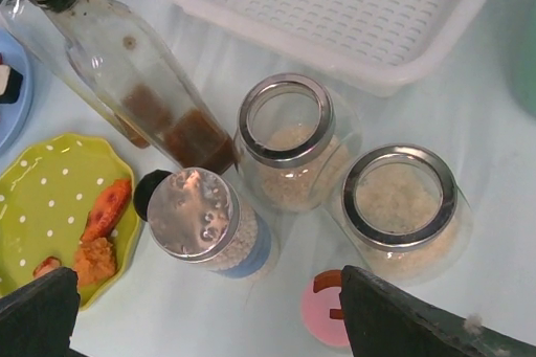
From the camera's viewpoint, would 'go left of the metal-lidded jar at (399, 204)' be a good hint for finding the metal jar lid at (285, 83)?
yes
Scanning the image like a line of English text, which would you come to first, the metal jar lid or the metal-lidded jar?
the metal jar lid
